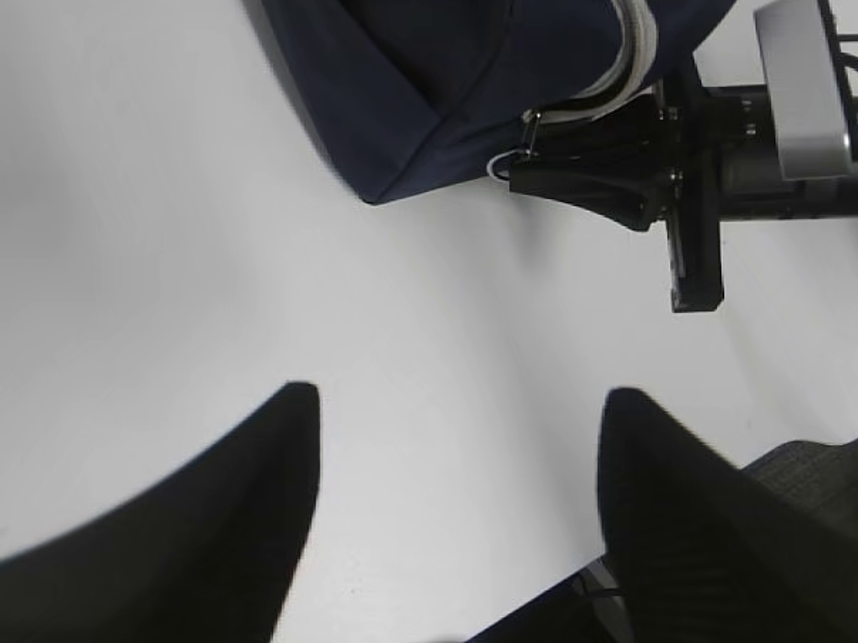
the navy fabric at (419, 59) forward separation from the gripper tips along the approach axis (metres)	0.188
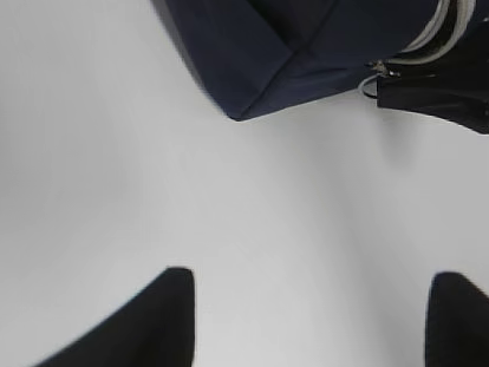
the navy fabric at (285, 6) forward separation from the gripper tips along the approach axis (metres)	0.185
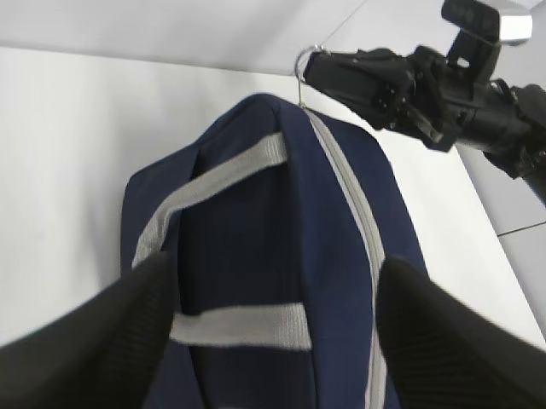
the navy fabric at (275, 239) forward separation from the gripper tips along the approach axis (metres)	0.102
